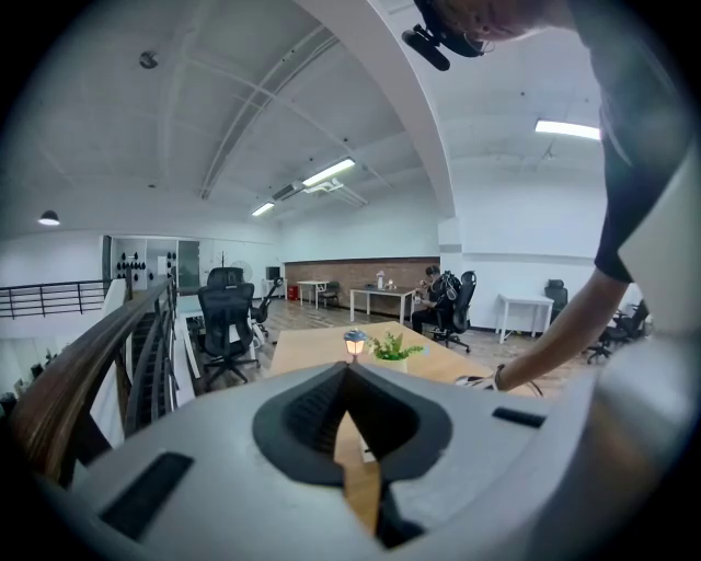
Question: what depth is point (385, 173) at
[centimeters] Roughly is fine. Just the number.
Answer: 306

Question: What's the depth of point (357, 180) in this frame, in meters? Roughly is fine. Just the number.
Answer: 3.38

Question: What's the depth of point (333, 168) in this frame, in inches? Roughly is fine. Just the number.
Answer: 93

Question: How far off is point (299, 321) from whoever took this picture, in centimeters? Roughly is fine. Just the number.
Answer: 331

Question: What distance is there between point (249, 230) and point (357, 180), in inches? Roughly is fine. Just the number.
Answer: 149

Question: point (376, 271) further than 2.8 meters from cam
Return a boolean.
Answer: true

